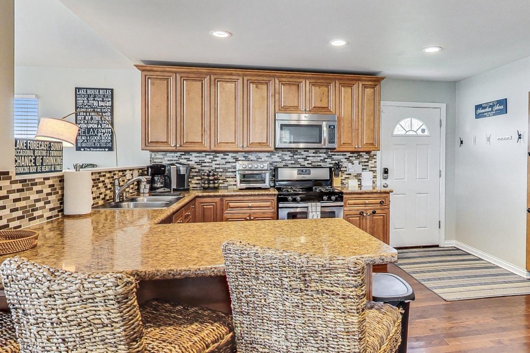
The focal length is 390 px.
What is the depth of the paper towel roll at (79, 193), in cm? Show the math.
Edges: (78, 171), (77, 216)
Actual size ≈ 28.7 cm
Apparent size = √((78 − 77)² + (216 − 171)²) = 45 px
Depth = focal length × actual size / apparent size = 390 × 28.7 / 45 = 248.7 cm
